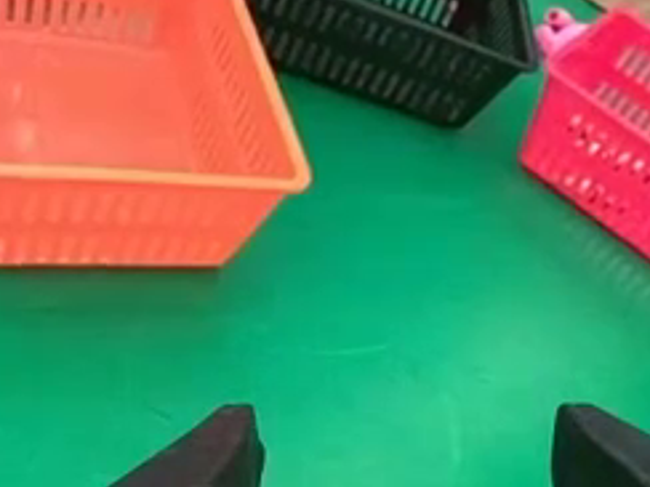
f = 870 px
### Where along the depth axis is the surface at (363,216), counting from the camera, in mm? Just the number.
380

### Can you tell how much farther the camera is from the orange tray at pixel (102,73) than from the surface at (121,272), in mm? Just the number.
62

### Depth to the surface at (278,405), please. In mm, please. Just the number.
297

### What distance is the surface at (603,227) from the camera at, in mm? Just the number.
440

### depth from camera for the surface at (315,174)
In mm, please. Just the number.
387

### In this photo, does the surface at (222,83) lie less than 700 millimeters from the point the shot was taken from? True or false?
true

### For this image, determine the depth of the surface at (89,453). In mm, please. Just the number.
260

